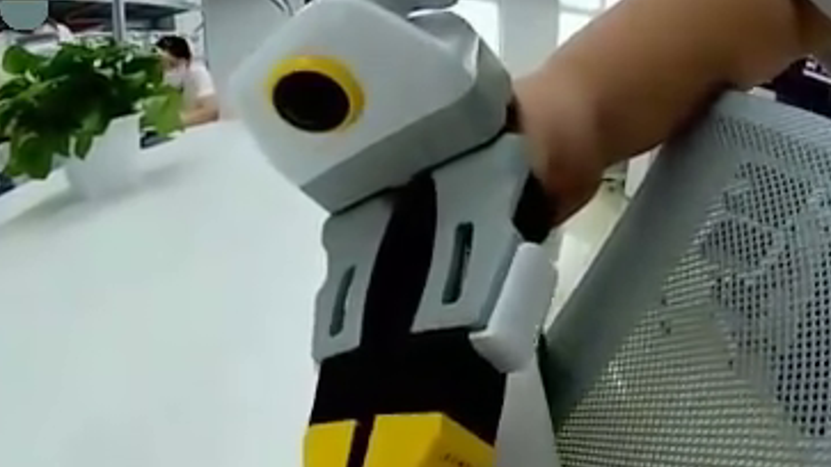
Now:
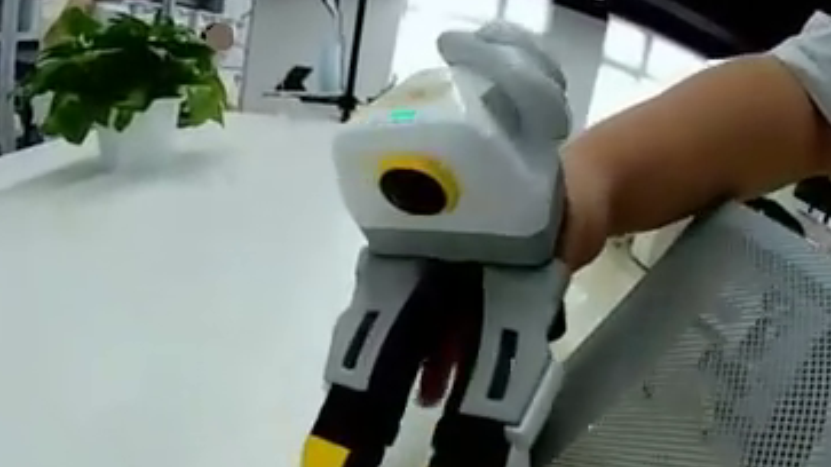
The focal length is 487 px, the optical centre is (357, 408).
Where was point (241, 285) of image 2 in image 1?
[215, 285]
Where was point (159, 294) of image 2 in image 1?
[131, 309]
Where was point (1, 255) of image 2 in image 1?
out of view
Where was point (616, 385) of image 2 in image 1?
[627, 323]
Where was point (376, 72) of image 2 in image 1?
hidden
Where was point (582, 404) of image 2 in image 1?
[593, 349]
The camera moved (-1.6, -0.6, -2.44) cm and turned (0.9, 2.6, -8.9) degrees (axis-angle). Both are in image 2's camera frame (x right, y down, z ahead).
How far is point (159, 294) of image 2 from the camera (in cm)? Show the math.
In image 1: (131, 309)
Lens distortion: too large to triangulate
Depth ~ 33.8 cm
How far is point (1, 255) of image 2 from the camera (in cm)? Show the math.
In image 1: out of view, so can't triangulate
Depth ~ 37.7 cm
